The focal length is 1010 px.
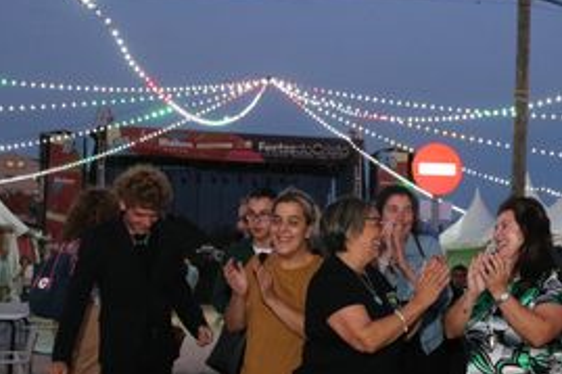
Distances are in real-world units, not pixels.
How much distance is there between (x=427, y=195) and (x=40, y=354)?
574 cm

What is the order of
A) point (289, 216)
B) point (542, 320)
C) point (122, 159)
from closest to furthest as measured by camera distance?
point (542, 320), point (289, 216), point (122, 159)

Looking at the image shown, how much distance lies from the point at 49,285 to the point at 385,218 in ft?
9.75

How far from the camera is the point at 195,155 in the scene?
2503 centimetres

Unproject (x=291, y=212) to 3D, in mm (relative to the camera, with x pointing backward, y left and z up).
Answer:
(-3916, -44, -97)

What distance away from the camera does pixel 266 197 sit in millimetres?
5308

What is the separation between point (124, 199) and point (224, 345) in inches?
33.3

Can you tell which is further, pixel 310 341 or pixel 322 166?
pixel 322 166

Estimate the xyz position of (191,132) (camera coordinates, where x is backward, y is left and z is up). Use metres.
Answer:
(-25.32, 2.15, 1.32)

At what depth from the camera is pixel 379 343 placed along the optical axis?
3.28 metres

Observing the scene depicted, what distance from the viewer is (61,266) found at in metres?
6.54

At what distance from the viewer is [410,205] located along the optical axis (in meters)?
4.44

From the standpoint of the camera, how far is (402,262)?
14.6ft

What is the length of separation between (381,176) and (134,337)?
19.7m

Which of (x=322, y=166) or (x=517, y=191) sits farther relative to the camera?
(x=322, y=166)

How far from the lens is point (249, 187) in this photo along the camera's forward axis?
1005 inches

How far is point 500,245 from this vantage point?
11.3 ft

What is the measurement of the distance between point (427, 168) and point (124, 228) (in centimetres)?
764

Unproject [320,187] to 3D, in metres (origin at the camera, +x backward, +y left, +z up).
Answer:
(-25.50, -1.01, 0.00)

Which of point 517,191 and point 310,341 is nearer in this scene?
point 310,341

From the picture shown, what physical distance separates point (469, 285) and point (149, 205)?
1966 mm

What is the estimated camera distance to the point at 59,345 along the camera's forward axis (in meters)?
4.81

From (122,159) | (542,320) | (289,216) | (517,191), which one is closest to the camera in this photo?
(542,320)
